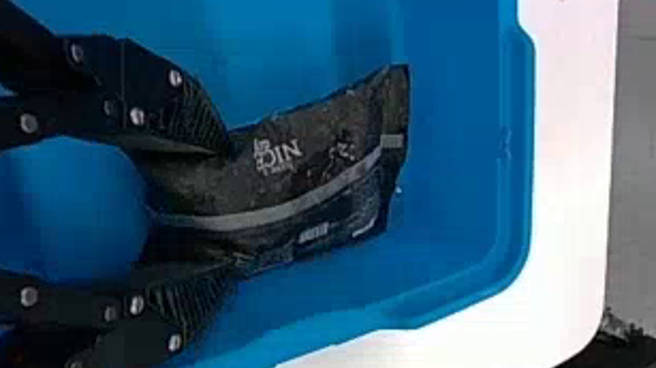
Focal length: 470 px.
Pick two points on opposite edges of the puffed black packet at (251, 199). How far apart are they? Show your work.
Real size ≈ 13.4 cm
Edges: (149, 237), (406, 142)
Size in the image = sqrt((406 - 149)^2 + (237 - 142)^2) = 274 px
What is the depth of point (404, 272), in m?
0.223
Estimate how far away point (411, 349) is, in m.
0.320
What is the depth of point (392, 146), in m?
0.247
